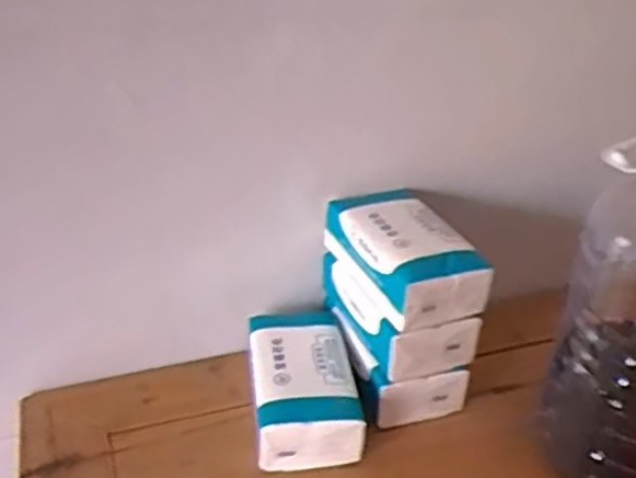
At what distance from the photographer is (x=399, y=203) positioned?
28.37 inches

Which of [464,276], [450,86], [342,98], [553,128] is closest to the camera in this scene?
[464,276]

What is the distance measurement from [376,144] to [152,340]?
0.36 metres

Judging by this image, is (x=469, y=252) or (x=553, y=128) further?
(x=553, y=128)

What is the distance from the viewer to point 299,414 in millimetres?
634

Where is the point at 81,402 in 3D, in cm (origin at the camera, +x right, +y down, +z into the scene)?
(-23.4, 16.2, 73.3)

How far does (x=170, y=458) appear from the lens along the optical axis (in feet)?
2.22

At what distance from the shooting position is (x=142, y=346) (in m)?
0.86

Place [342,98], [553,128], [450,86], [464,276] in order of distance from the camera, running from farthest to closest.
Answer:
[553,128], [450,86], [342,98], [464,276]

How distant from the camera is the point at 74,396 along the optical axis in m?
0.74

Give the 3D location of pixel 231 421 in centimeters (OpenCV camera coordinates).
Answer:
(-8.3, 17.6, 71.3)

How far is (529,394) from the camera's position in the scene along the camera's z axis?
2.506ft

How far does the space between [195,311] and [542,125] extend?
22.56 inches

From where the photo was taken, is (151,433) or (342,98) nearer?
(151,433)

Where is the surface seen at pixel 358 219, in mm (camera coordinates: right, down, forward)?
(39, -19, 712)

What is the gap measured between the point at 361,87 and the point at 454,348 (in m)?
0.32

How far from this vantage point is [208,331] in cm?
88.4

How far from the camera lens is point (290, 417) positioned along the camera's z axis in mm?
634

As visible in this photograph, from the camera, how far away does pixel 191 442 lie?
694 mm

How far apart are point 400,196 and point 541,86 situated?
1.409 feet

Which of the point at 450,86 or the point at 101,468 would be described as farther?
the point at 450,86

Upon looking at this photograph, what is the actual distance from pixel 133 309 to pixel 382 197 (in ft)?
1.02

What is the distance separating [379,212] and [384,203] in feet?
0.05
